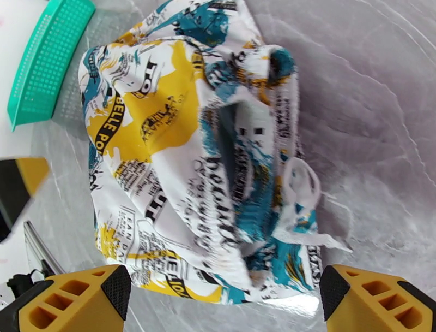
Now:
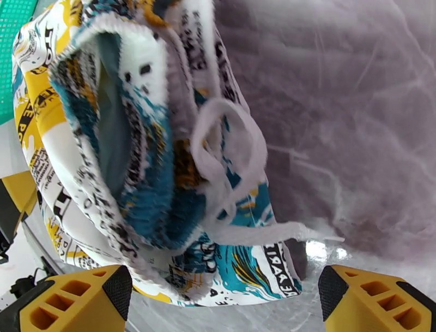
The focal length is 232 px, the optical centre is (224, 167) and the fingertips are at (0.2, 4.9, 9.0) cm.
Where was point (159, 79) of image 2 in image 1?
[269, 140]
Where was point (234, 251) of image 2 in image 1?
[288, 252]
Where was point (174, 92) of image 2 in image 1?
[273, 149]
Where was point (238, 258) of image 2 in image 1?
[289, 257]
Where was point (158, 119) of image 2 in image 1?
[267, 163]
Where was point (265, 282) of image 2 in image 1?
[302, 277]
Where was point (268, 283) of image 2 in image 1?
[305, 277]
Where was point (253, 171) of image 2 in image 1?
[310, 200]
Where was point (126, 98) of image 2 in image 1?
[238, 144]
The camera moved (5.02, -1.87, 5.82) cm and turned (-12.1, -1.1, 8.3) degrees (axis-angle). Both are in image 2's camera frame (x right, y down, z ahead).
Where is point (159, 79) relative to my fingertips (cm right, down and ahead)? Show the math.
Match in image 1: (269, 140)
Lens distortion: small
With the camera's turn undone = (269, 140) rotated by (12.1, 1.1, -8.3) degrees = (268, 81)
Parallax in x = 268 − 159 = 109 px
Pixels from centre = 268 − 224 = 44 px
Depth = (focal length × move right − pixels from centre × move ahead) ÷ parallax = (232 × 5.02 − 44 × 5.82) ÷ 109 = (1164.64 − 256.08) ÷ 109 = 908.56 ÷ 109 = 8.3 cm
Right of the camera ≈ -2.6 cm
Down from the camera ≈ -3.4 cm
From the fingertips = (right, down, depth) − fingertips = (-2.6, -3.4, 8.3) − (0.2, 4.9, 9.0) = (-2.8, -8.3, -0.7) cm
If I closed now, would that point be between the fingertips? no
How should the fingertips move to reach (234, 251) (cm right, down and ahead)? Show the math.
Match in image 1: (288, 252)
Lens distortion: too large to triangulate
Depth by eye ≈ 10.2 cm
Right of the camera ≈ 0.5 cm
Down from the camera ≈ 3.9 cm
From the fingertips = (right, down, depth) − fingertips = (0.5, 3.9, 10.2) − (0.2, 4.9, 9.0) = (0.3, -1.0, 1.2) cm
If I closed now, would that point be between the fingertips? no
